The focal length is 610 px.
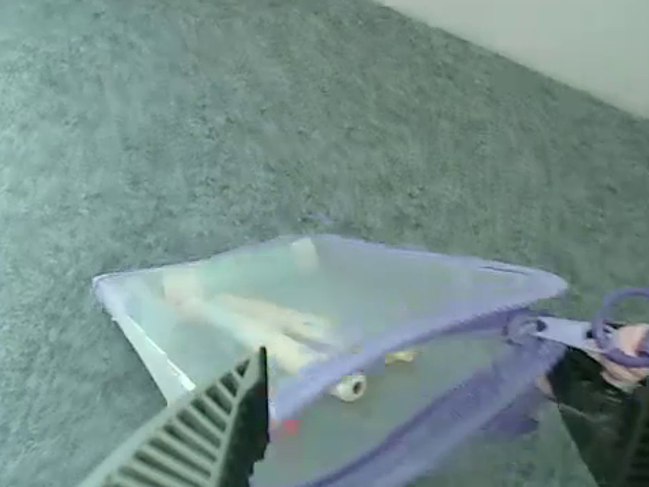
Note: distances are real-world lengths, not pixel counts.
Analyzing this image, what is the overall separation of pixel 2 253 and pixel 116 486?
0.907 feet

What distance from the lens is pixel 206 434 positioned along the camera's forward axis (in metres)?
0.100

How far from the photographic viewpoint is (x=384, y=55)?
0.482m

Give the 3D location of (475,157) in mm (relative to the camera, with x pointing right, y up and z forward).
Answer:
(113, 65, 465)

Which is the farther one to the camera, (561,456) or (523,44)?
(523,44)

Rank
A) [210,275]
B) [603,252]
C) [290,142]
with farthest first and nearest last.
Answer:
[603,252]
[290,142]
[210,275]

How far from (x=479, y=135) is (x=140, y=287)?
28.3 cm

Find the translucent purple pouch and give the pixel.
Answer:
(361,335)

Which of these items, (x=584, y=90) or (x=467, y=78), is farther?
(x=584, y=90)

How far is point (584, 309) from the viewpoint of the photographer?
431mm

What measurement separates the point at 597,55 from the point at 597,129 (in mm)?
60

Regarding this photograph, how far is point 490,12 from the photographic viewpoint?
0.502 meters

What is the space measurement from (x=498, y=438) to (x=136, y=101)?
30.5 cm

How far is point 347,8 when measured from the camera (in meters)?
0.493

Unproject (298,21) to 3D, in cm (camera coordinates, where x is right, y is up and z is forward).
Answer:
(-2.0, 16.7, 47.0)

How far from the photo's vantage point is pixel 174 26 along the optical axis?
1.410ft

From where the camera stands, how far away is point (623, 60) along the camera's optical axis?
1.689 ft

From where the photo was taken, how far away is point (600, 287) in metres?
0.444
